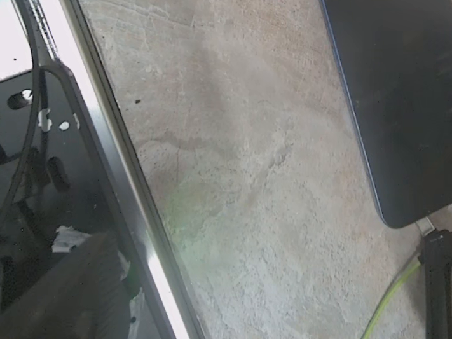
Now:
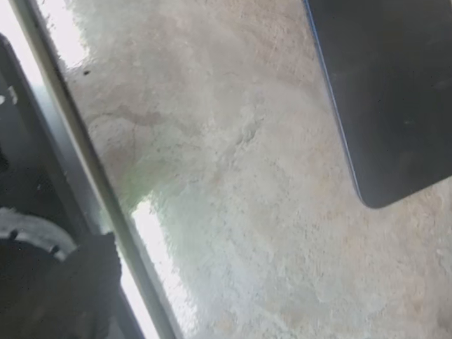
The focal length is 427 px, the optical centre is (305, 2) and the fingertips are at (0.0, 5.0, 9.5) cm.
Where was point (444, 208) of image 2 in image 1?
out of view
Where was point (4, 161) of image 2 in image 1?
[65, 182]
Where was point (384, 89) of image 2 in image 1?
[401, 114]
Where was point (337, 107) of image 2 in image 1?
[359, 131]
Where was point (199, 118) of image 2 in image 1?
[235, 143]
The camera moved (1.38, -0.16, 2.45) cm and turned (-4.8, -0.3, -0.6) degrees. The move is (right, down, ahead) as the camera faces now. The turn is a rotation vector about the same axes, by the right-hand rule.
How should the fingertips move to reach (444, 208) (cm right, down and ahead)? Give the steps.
In image 1: out of view, so can't triangulate
Depth: about 23.0 cm
Right of the camera: about 7.6 cm
Down from the camera: about 10.4 cm
From the fingertips = (right, down, depth) - fingertips = (7.6, 10.4, 23.0) - (0.0, 5.0, 9.5) = (7.6, 5.4, 13.5) cm
If I closed now, would that point be between the fingertips? no
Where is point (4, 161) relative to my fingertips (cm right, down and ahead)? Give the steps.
In image 1: (65, 182)
Lens distortion: small
Without the rotation = (65, 182) rotated by (4.8, 0.3, 0.6) degrees = (74, 138)
Disparity in x = 74 - 4 = 70 px
Pixels from centre = 74 - 305 = -231 px
Depth = (focal length * move right - pixels from centre * move ahead) / disparity = (427 * 1.38 - (-231) * 2.45) / 70 = (589.26 - (-565.95)) / 70 = 1155.21 / 70 = 16.5 cm
Right of the camera: about -11.6 cm
Down from the camera: about 5.7 cm
From the fingertips = (right, down, depth) - fingertips = (-11.6, 5.7, 16.5) - (0.0, 5.0, 9.5) = (-11.6, 0.7, 7.0) cm
If I closed now, would that point be between the fingertips? no
